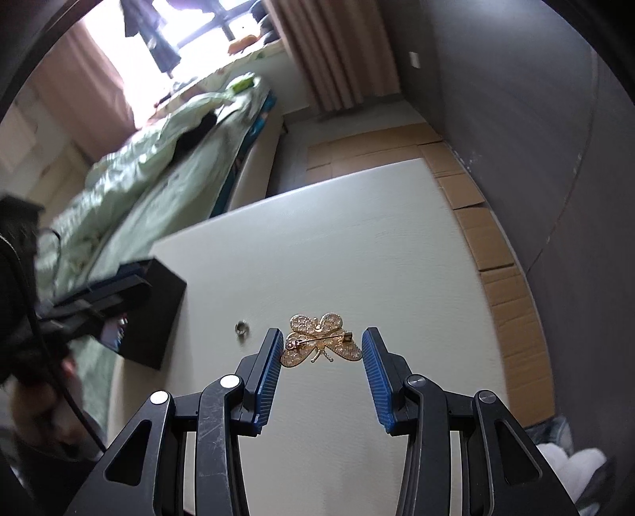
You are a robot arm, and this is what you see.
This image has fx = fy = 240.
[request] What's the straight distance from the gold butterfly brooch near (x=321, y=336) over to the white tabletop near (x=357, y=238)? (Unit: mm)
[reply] That's roughly 107 millimeters.
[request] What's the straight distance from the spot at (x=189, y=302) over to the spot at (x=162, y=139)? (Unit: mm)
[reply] That's roughly 706 millimeters.
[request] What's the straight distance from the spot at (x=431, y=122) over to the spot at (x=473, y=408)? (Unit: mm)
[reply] That's roughly 1308 millimeters.
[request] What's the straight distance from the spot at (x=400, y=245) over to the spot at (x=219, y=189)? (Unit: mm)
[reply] That's roughly 571 millimeters.
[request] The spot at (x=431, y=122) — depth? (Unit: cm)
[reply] Looks like 96.5 centimeters.
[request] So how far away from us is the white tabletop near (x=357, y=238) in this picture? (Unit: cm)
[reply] Roughly 21.2 centimeters from the viewpoint.
